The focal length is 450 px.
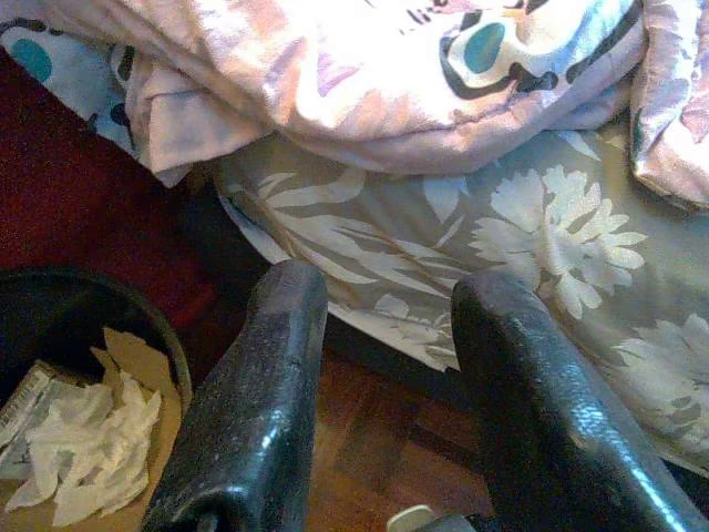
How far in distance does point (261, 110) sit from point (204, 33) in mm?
48

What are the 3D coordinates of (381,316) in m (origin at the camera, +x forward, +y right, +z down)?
(0.429, 0.024, 0.047)

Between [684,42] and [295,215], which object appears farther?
[295,215]

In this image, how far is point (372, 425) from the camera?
0.616 m

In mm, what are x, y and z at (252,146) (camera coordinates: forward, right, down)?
(346, -81, -93)

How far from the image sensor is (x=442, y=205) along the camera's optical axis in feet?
0.975

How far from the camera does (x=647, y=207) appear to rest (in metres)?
0.263

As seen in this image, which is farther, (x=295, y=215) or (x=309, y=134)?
(x=295, y=215)

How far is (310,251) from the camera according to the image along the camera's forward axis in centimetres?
38.9

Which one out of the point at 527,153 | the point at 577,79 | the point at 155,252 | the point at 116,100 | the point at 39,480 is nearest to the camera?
the point at 577,79

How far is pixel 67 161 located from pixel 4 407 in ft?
0.802

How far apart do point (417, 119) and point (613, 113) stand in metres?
0.124

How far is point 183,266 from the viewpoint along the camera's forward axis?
0.565m

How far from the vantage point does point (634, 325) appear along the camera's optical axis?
295 mm

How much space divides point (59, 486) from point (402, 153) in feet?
1.432

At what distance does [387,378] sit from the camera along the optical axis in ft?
2.119

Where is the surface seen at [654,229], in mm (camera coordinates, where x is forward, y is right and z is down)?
(264, 177, -22)

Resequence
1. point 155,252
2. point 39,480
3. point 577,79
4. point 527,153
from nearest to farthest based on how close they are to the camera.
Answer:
point 577,79
point 527,153
point 39,480
point 155,252

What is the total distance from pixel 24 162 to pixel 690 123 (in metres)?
0.498

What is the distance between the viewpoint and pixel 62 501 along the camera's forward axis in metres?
0.406

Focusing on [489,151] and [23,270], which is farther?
[23,270]

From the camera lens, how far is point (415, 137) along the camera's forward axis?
0.240 m

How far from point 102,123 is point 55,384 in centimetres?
26.5
